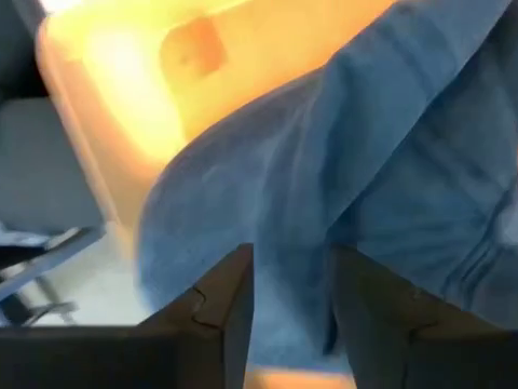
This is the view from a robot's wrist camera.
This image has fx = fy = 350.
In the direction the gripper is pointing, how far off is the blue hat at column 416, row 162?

2.5 centimeters

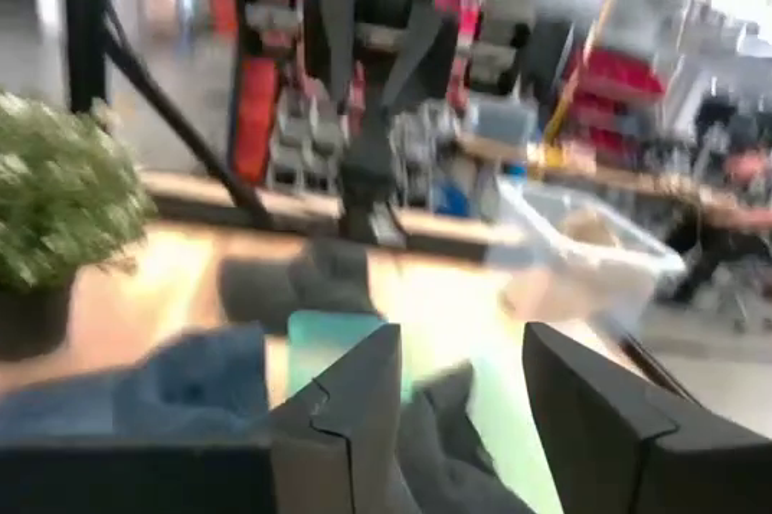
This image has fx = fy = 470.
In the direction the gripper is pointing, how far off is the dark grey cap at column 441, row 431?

21.0 centimeters

